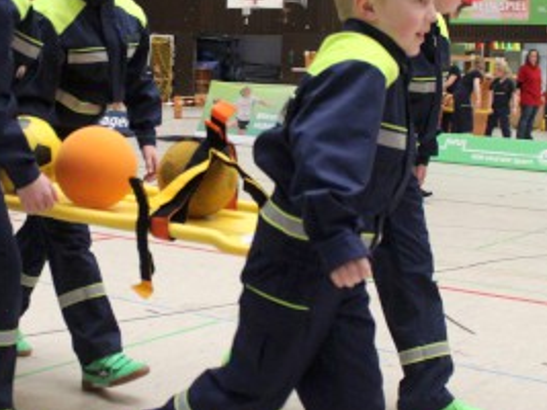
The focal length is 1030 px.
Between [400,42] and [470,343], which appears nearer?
[400,42]

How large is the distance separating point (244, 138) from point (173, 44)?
10990mm

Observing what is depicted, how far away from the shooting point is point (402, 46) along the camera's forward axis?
8.71 ft

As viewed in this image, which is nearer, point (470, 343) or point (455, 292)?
point (470, 343)

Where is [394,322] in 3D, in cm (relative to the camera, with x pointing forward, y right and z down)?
(377, 42, 42)

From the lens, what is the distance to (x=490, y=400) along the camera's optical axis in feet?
13.1

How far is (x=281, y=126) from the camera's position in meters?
2.61

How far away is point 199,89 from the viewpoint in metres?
27.4

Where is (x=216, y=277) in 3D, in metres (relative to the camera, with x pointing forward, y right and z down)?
(5.89, -0.33, 0.41)

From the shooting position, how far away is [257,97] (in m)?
17.5

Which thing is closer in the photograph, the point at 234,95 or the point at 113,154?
the point at 113,154

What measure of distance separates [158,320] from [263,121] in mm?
12573

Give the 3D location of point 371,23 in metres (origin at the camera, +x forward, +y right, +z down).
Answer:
(2.66, 0.25, -0.46)

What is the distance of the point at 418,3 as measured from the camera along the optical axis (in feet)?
8.63

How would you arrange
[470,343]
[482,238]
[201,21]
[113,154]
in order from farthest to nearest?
[201,21] → [482,238] → [470,343] → [113,154]

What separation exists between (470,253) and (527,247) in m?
0.63

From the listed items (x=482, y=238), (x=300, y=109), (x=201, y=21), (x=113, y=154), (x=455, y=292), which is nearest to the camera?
(x=300, y=109)

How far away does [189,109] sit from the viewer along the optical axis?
25.2 metres

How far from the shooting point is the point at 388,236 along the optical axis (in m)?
3.73

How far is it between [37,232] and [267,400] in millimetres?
1545

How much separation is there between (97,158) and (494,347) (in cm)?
220

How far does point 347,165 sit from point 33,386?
1953 millimetres

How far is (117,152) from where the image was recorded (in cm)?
343
